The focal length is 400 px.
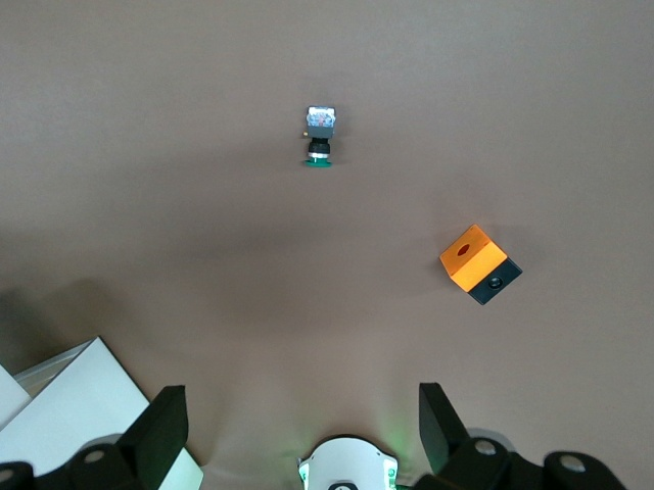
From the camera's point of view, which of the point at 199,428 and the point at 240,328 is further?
the point at 199,428

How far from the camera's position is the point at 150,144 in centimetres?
55.9

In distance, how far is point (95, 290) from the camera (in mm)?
651

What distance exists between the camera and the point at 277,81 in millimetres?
519

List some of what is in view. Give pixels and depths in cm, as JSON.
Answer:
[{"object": "green-capped button", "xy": [320, 135], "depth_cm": 51.8}, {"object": "orange block", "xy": [477, 262], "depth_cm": 51.6}]

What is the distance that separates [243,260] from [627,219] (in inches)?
22.36

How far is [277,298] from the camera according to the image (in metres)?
0.639

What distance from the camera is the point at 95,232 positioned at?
613 mm

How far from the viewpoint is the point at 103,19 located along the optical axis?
50.2 centimetres

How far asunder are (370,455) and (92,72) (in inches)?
29.74

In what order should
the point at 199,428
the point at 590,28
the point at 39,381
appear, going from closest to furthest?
the point at 590,28 < the point at 39,381 < the point at 199,428

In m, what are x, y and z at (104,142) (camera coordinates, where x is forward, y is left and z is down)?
(0.561, 0.321, -0.149)

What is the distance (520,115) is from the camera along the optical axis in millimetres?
519

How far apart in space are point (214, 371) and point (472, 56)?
635 mm

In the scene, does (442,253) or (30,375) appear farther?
(30,375)

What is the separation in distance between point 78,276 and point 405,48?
60.8 cm

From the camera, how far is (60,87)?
536 mm

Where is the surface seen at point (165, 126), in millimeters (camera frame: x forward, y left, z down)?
(548, 229, -168)
